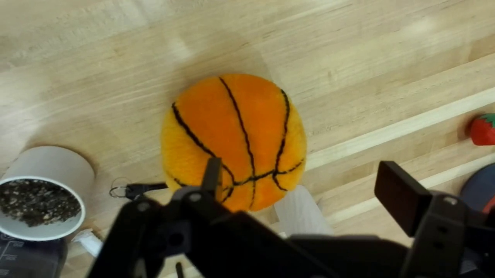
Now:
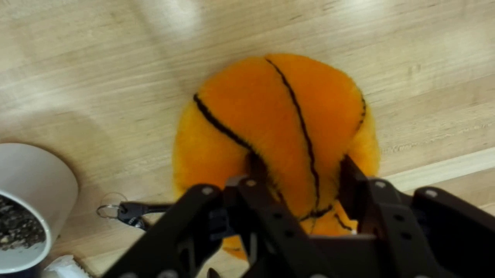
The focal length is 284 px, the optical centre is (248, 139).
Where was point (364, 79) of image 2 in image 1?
[298, 81]
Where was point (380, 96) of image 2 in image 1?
[311, 92]
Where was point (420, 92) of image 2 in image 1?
[339, 88]
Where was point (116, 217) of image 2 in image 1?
[124, 195]
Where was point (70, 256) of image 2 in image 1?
[90, 229]
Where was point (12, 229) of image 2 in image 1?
[50, 209]
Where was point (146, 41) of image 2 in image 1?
[140, 66]
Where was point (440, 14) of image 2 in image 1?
[345, 35]
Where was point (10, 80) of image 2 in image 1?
[41, 100]
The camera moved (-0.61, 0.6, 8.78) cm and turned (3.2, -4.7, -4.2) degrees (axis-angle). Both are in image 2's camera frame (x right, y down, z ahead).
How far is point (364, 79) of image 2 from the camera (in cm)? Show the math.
Match in image 1: (298, 81)
Lens distortion: small
Without the rotation = (298, 81) rotated by (-3.2, 4.7, 4.2) degrees = (325, 101)
Disparity in x = 325 - 364 = -39 px
Pixels from centre = 325 - 248 = 77 px
Depth = (focal length * move right - pixels from centre * move ahead) / disparity = (284 * (-0.61) - 77 * 8.78) / (-39) = (-173.24 - 676.06) / (-39) = -849.3 / (-39) = 21.8 cm
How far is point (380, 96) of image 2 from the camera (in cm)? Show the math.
Match in image 1: (311, 92)
Lens distortion: small
Without the rotation = (311, 92) rotated by (-3.2, 4.7, 4.2) degrees = (338, 113)
Disparity in x = 338 - 380 = -42 px
Pixels from centre = 338 - 248 = 90 px
Depth = (focal length * move right - pixels from centre * move ahead) / disparity = (284 * (-0.61) - 90 * 8.78) / (-42) = (-173.24 - 790.2) / (-42) = -963.44 / (-42) = 22.9 cm
